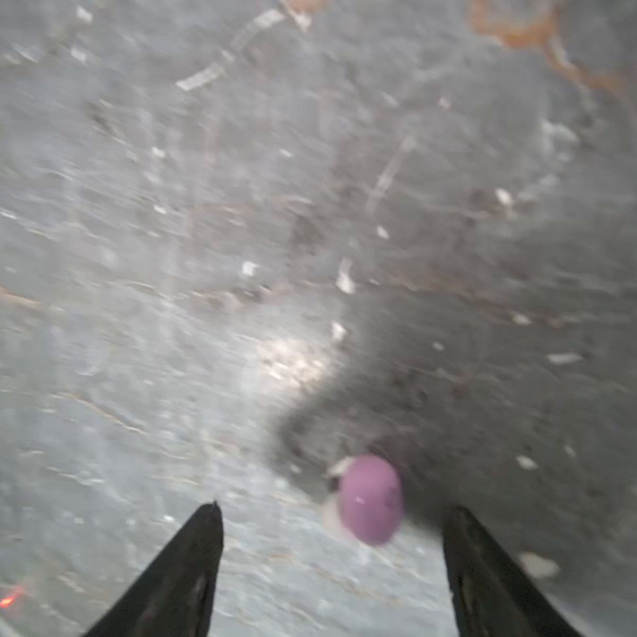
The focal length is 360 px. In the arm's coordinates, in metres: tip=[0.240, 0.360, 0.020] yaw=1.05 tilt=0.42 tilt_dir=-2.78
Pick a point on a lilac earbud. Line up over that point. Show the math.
Lilac earbud: pixel (372, 507)
Spot straight below the gripper: (346, 507)
Error right in the picture ≈ 0.007 m
Error up in the picture ≈ 0.002 m
Picture right, in the arm's axes = (cos(yaw), sin(yaw)) = (cos(1.05), sin(1.05)) = (0.498, 0.867)
Picture up, in the arm's axes = (-sin(yaw), cos(yaw)) = (-0.867, 0.498)
Move = error right · picture right + error up · picture up = 0.007 · (0.498, 0.867) + 0.002 · (-0.867, 0.498) = (0.002, 0.007) m
New position = tip + move = (0.240, 0.360) + (0.002, 0.007) = (0.242, 0.367) m
Length of the move = √(0.002² + 0.007²) = 0.007 m
Already lined up (within 0.02 m)? 0.007 < 0.02, so yes
